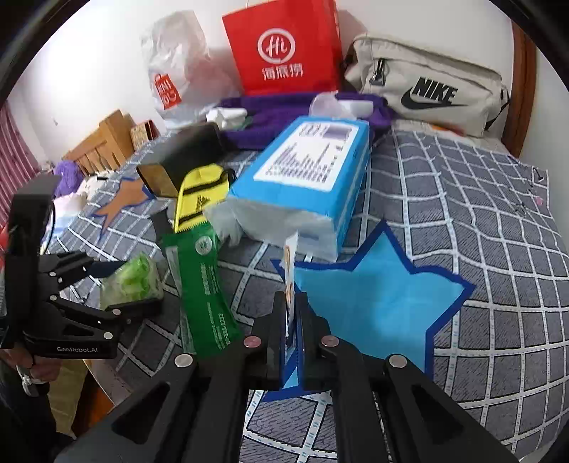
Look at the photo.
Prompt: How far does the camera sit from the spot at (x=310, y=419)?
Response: 10.0 cm

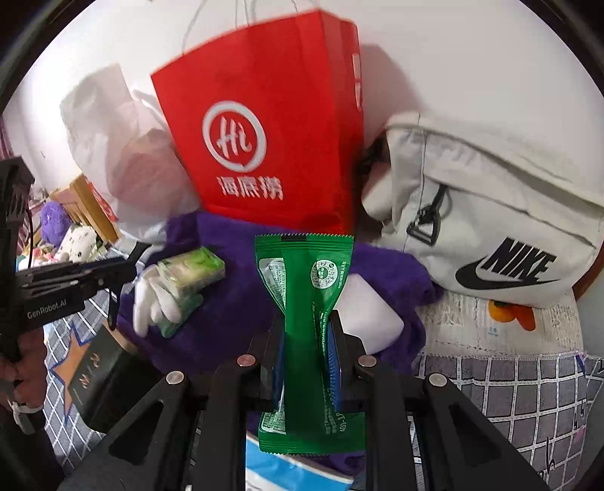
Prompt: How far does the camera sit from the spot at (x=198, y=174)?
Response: 28.2 cm

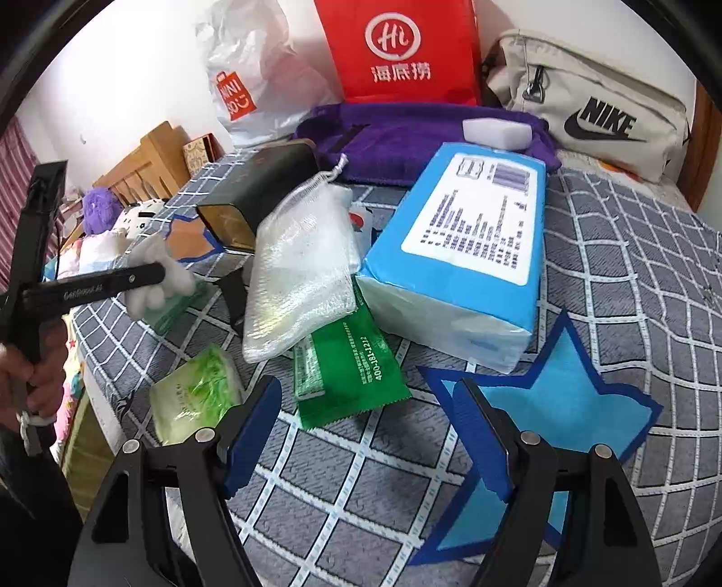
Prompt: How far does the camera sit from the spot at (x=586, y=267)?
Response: 16.8 cm

